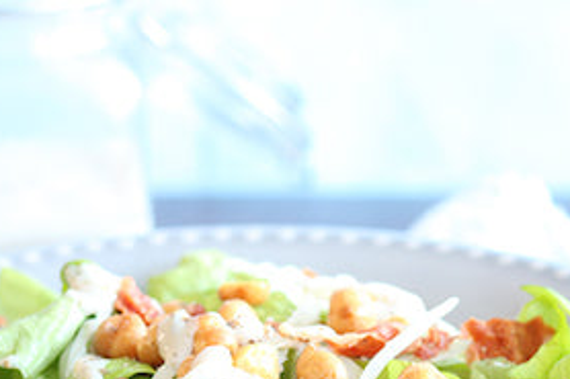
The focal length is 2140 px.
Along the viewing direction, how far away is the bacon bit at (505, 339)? 48.5cm
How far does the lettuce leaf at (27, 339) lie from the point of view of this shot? 46.2cm
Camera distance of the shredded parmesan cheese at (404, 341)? 45.6cm
